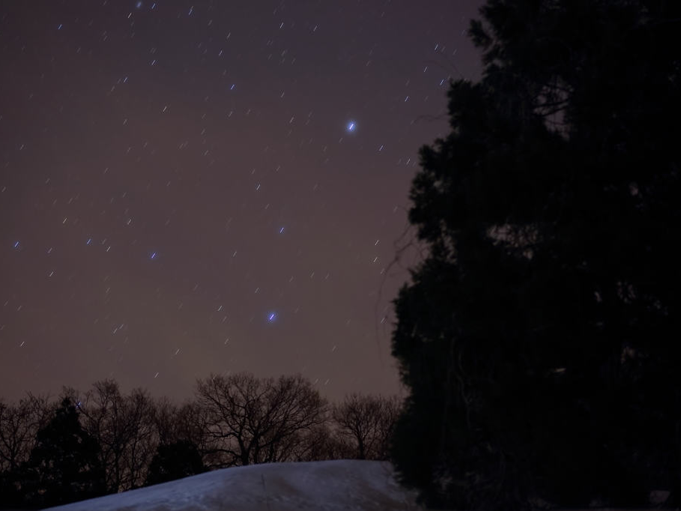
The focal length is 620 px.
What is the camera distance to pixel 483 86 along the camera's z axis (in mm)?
9374

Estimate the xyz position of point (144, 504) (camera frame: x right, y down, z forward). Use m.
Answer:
(-2.89, 3.66, 9.09)

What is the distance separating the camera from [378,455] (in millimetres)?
35693

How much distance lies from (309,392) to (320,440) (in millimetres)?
3086

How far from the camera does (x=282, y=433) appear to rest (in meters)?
36.2

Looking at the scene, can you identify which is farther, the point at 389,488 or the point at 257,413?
the point at 257,413

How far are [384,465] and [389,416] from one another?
94.2 feet

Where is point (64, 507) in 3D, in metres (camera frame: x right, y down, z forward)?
(-4.49, 4.11, 10.07)

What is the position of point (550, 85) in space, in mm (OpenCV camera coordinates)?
(2801, -2265, 8274)

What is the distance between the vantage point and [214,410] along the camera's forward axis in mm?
37007

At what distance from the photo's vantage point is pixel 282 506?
9.33m

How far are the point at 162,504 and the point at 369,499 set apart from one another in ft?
10.5

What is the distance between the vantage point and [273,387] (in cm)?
3746

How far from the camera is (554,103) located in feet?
27.1

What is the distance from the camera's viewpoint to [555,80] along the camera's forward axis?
8384 millimetres

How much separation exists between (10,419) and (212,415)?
39.2 feet

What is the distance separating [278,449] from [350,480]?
27.4m

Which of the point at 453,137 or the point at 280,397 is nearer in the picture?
the point at 453,137

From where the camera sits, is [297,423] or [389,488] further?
[297,423]

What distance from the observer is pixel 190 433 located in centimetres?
3732

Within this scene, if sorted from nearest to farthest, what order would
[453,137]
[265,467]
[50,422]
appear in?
[453,137], [265,467], [50,422]

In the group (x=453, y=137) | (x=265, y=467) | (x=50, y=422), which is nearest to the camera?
(x=453, y=137)

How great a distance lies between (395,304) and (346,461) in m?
3.97
